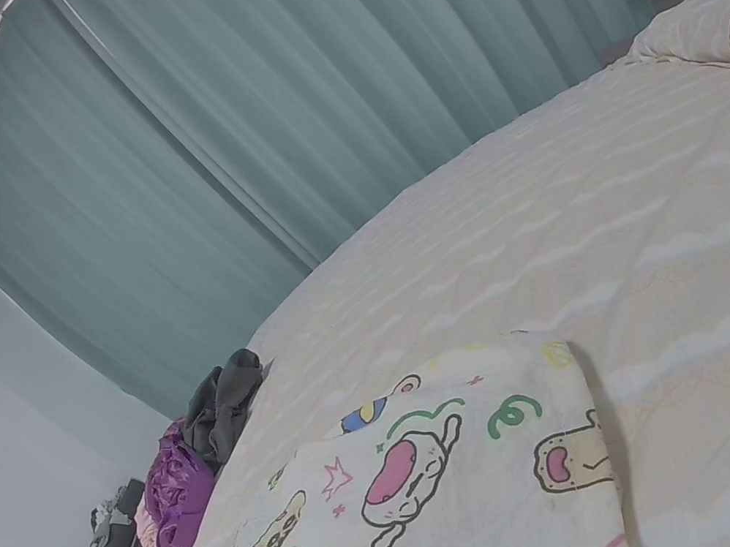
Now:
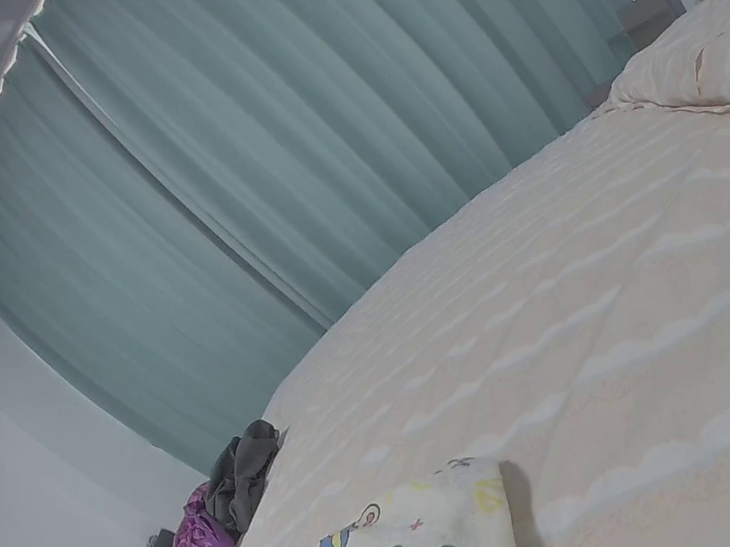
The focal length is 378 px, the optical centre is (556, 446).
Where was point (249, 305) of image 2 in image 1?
[234, 243]
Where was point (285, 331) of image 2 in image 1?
[272, 273]
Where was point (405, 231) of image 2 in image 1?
[402, 175]
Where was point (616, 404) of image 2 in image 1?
[681, 285]
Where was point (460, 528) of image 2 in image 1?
[530, 380]
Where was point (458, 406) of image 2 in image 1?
[491, 302]
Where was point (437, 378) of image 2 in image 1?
[462, 283]
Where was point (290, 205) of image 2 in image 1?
[285, 139]
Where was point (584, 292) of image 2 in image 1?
[628, 201]
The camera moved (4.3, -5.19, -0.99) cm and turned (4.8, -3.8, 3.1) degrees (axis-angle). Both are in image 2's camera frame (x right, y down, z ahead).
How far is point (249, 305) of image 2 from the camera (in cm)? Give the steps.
Same point in image 1: (234, 243)
Lens distortion: too large to triangulate
Estimated depth ~ 134.8 cm
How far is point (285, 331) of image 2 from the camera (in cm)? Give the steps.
Same point in image 1: (272, 273)
Lens distortion: too large to triangulate
Estimated depth ~ 148.4 cm
